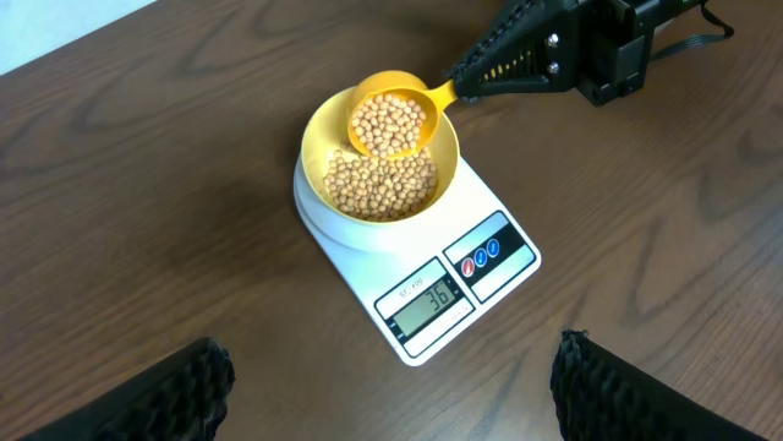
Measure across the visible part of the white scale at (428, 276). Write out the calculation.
Physical span ~ 15.0 cm
Opposite edges: (343, 274), (476, 174)
Span in the image = sqrt((476 - 343)**2 + (274 - 174)**2) = 166 px
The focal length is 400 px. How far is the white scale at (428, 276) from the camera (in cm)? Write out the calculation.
Depth = focal length * physical span / span in the image = 400 * 15.0 / 166 = 36.1 cm
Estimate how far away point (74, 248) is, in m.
0.345
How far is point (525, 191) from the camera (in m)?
0.389
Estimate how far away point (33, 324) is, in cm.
32.2
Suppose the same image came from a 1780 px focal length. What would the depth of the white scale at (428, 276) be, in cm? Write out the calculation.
Depth = focal length * physical span / span in the image = 1780 * 15.0 / 166 = 160.8 cm
